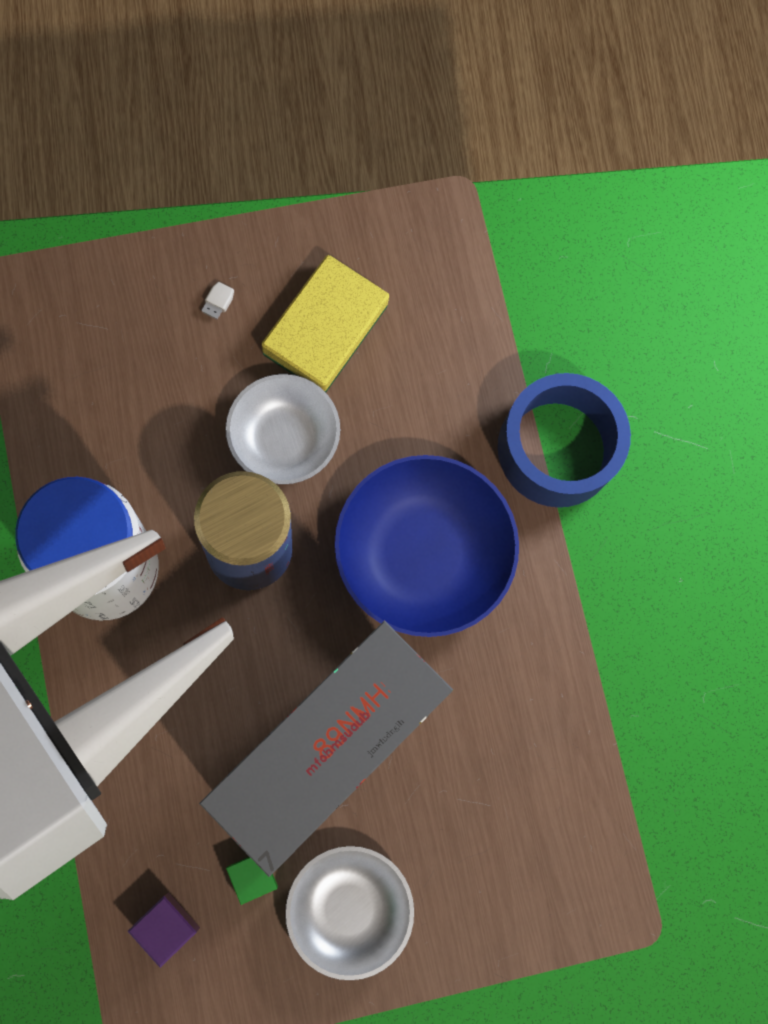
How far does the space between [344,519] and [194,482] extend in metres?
0.126

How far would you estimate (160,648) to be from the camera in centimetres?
97.9

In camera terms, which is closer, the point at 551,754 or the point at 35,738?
the point at 35,738

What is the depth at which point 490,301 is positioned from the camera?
1.055m

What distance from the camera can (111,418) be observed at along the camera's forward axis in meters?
1.015

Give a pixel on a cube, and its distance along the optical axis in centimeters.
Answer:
(250,880), 92.1 centimeters

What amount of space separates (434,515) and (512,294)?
0.199 meters

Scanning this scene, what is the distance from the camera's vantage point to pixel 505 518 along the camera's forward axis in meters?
0.987

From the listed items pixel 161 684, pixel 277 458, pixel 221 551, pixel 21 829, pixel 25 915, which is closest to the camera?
pixel 21 829

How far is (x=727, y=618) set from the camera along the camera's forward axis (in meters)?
1.011

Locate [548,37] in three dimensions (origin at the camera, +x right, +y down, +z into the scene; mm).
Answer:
(274, -790, 2145)

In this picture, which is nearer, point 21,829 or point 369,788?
point 21,829

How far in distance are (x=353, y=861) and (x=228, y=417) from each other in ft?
1.139

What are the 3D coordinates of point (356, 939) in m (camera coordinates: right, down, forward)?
(-0.020, 0.312, 0.940)

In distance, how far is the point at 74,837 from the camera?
0.607m

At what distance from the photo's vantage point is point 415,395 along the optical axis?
103.4 centimetres

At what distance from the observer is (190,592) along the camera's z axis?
0.990 metres

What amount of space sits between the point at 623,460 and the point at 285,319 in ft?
0.936
